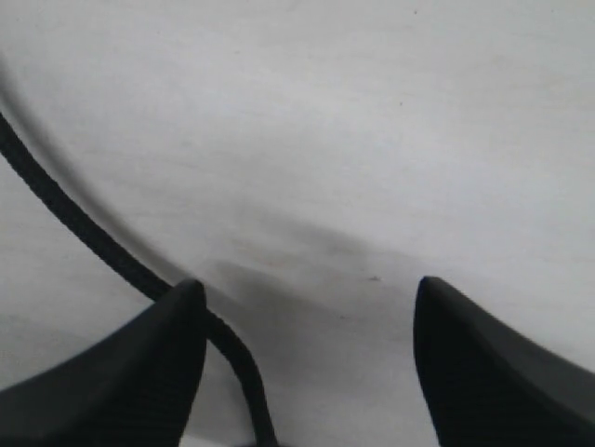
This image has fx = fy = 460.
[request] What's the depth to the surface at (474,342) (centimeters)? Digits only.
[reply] 8.5
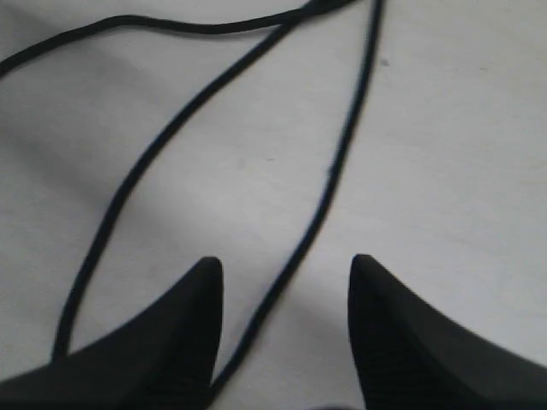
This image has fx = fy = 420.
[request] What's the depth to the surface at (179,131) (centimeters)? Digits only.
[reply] 27.0
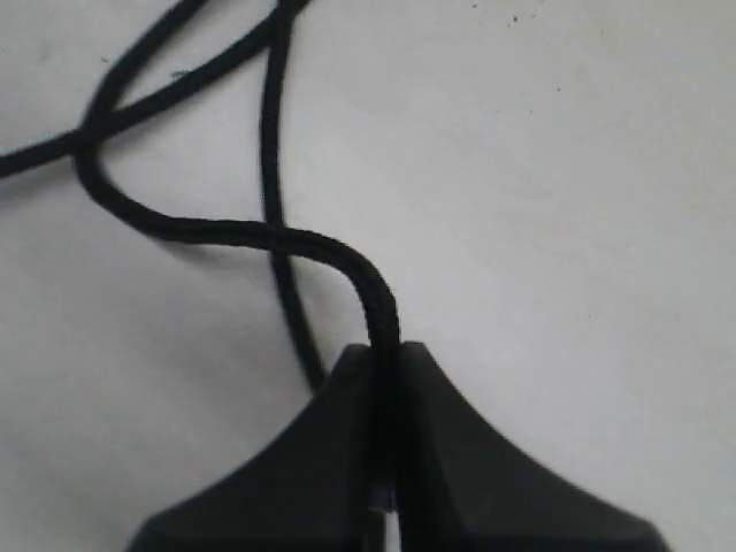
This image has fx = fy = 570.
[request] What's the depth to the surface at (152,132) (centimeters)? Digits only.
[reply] 19.0
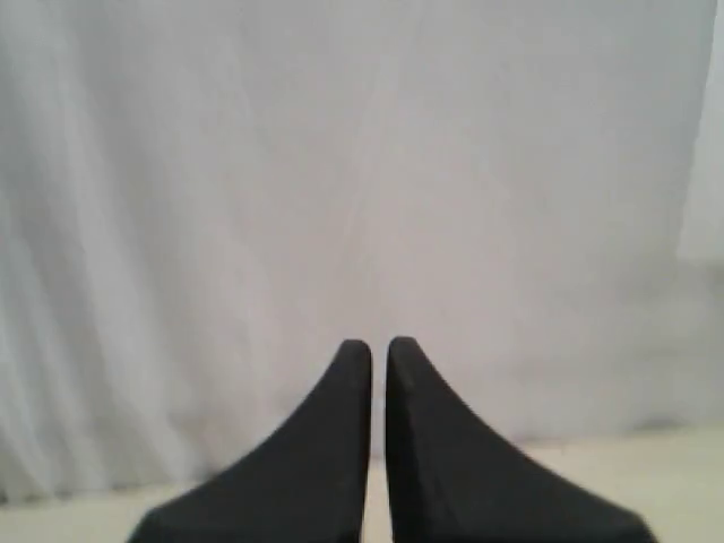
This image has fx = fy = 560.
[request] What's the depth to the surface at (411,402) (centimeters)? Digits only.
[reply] 8.8
